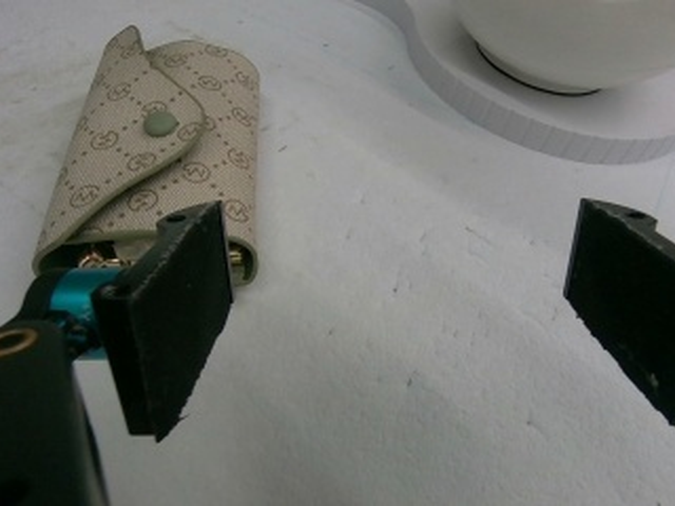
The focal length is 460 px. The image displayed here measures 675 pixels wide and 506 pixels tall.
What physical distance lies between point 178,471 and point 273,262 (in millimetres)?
70

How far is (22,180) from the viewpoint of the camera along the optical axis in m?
0.169

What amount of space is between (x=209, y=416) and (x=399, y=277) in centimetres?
7.6

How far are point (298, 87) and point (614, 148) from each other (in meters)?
0.153

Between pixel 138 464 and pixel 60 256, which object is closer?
pixel 138 464

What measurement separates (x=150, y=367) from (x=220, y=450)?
5.9 cm

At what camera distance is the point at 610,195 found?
202 millimetres

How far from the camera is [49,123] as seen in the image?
189mm

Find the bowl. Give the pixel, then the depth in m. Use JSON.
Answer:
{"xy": [593, 34], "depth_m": 0.174}

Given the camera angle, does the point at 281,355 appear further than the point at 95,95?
No

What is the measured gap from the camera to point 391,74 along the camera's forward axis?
238mm

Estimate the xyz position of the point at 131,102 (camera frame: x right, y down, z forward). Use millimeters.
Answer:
(-68, -50, 156)

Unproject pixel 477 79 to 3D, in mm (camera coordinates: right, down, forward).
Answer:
(69, -85, 221)

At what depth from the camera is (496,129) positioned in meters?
0.216

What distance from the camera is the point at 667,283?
0.247 feet

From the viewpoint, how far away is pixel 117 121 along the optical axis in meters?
0.151

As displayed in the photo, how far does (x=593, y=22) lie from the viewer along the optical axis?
0.556 ft

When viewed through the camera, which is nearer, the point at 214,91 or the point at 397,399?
the point at 397,399
